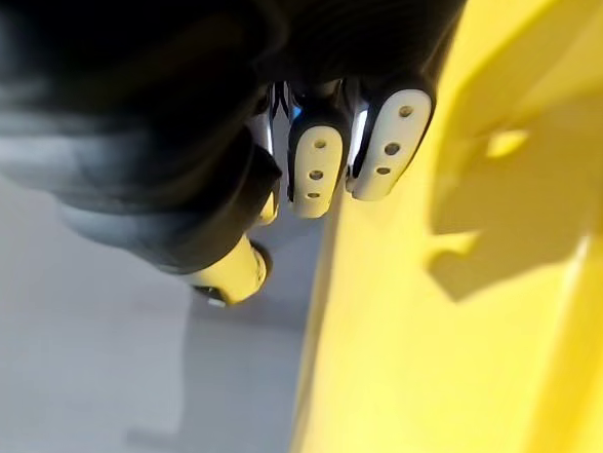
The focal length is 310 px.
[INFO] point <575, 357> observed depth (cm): 12
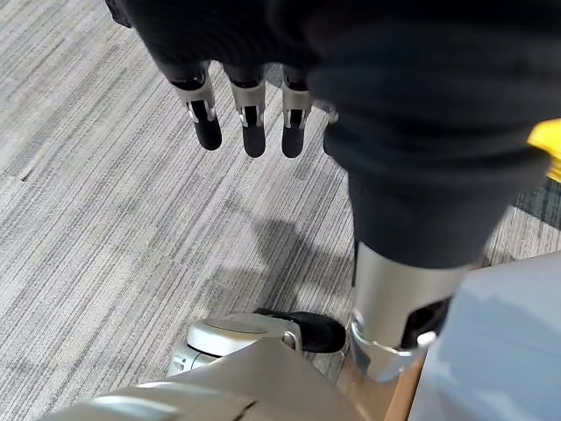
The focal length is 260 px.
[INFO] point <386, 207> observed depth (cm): 6
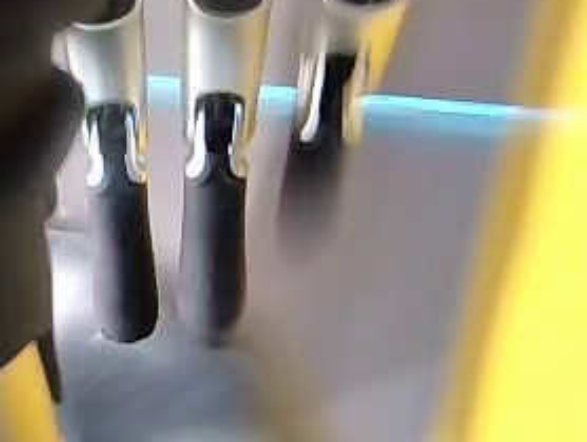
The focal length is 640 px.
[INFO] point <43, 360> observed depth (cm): 9
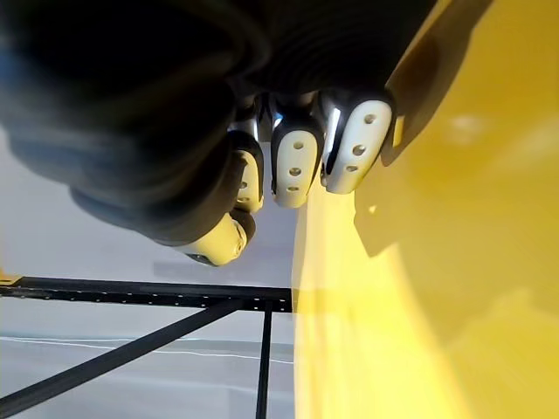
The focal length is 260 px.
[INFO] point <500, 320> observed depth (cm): 7
